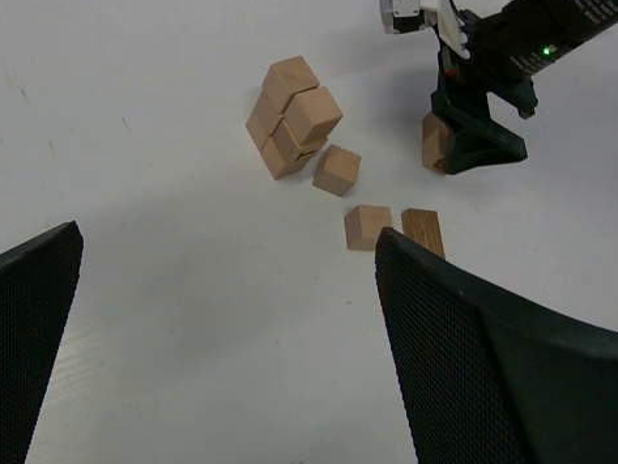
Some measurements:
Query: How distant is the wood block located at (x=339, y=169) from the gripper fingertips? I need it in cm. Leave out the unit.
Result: 31
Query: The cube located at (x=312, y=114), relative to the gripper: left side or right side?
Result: right
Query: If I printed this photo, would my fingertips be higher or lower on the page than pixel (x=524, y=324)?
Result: higher
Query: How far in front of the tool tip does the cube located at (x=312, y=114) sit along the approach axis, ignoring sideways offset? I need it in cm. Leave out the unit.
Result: 20
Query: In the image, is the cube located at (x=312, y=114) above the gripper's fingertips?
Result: yes
